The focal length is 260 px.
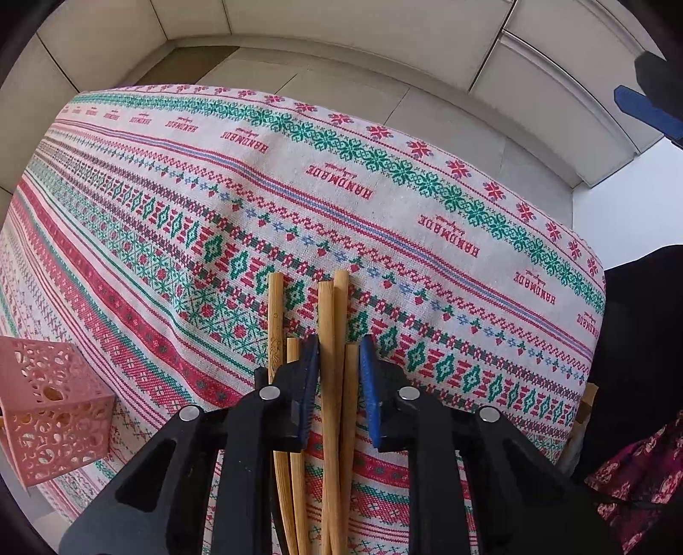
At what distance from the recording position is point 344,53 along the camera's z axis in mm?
514

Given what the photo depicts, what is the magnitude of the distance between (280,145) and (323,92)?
55.4 centimetres

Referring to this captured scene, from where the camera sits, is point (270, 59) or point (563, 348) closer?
point (563, 348)

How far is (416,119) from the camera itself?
0.534 meters

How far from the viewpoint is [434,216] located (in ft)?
0.464

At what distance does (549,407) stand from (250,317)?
19.9 centimetres

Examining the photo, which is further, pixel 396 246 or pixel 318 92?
pixel 318 92

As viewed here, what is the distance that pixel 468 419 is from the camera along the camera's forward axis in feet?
0.221

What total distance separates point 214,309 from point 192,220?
0.182ft

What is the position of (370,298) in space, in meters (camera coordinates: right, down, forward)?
(0.015, 0.009, 0.132)

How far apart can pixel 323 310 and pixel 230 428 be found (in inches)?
2.87

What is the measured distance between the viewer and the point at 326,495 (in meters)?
0.106

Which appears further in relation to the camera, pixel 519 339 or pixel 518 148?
pixel 518 148

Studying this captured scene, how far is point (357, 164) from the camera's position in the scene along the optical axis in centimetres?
14.6

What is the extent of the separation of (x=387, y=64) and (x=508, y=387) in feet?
2.373

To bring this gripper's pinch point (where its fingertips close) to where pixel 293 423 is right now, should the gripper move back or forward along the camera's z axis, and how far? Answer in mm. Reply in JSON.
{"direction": "back", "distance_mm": 61}

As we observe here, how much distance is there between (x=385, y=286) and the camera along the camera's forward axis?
134 millimetres

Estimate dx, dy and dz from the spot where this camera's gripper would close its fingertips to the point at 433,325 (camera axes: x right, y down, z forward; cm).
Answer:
(4.8, -1.1, 0.1)

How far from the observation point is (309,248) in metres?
0.136

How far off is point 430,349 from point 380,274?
0.048 meters

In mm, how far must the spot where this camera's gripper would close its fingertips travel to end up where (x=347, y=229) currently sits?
62

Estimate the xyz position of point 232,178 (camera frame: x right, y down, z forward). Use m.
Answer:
(-0.066, -0.062, 0.141)

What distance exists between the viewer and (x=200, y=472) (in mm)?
51

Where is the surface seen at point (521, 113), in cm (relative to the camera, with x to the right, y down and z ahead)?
(42.8, -39.5, 42.1)

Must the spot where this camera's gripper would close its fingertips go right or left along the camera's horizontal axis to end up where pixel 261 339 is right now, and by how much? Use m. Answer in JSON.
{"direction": "left", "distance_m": 0.040}
